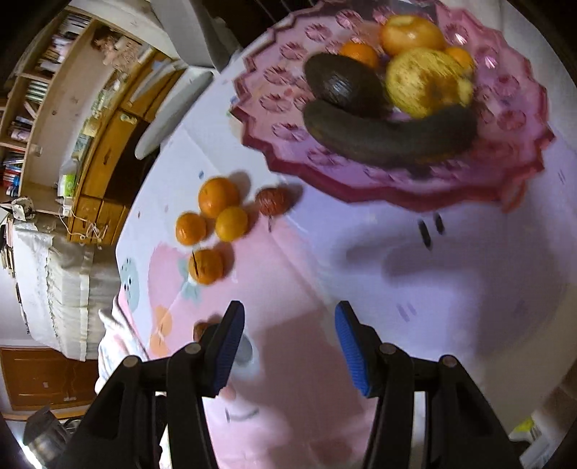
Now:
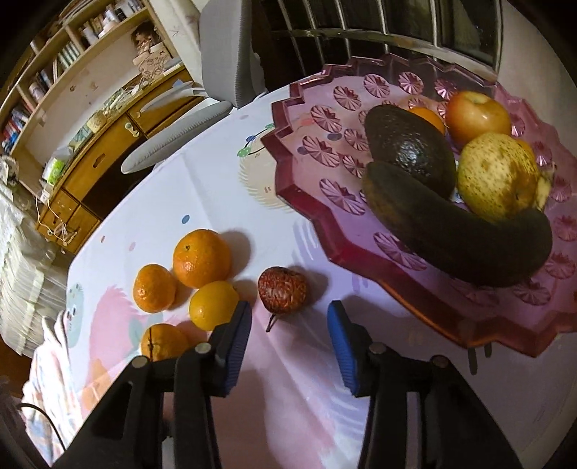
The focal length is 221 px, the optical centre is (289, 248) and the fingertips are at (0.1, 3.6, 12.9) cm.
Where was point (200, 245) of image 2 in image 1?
[214, 188]
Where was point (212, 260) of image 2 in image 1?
[224, 195]
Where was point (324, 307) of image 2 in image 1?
[303, 206]
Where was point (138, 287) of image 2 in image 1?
[179, 230]
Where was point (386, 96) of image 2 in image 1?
[329, 37]
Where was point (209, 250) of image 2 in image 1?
[221, 189]
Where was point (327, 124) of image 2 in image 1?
[278, 79]
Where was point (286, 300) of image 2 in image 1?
[271, 205]
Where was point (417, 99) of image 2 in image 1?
[358, 31]
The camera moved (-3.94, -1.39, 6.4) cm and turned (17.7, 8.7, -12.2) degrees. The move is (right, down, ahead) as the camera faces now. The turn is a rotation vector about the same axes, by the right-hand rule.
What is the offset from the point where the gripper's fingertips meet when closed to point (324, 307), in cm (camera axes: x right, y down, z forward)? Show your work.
In image 1: (303, 206)
Lens distortion: small
Without the rotation = (303, 206) rotated by (-17.7, -8.7, 12.2) degrees = (271, 275)
Shift in x = 271 - 324 = -53 px
Pixels from centre = 271 - 289 = -18 px
Depth = (focal length × move right - pixels from centre × move ahead) / shift = (221 × (-3.94) - (-18) × 6.4) / (-53) = (-870.74 - (-115.2)) / (-53) = -755.54 / (-53) = 14.3 cm
Right of the camera ≈ 2.4 cm
Down from the camera ≈ 4.0 cm
From the fingertips = (right, down, depth) - fingertips = (2.4, 4.0, 14.3) - (0.1, 3.6, 12.9) = (2.3, 0.4, 1.4) cm
Between the fingers? maybe
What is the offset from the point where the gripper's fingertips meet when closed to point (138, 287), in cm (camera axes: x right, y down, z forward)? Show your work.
In image 1: (179, 230)
Lens distortion: too large to triangulate
Estimated depth ≈ 14.3 cm
Right of the camera ≈ -12.0 cm
Down from the camera ≈ 3.1 cm
From the fingertips = (right, down, depth) - fingertips = (-12.0, 3.1, 14.3) - (0.1, 3.6, 12.9) = (-12.1, -0.5, 1.4) cm
Between the fingers? no
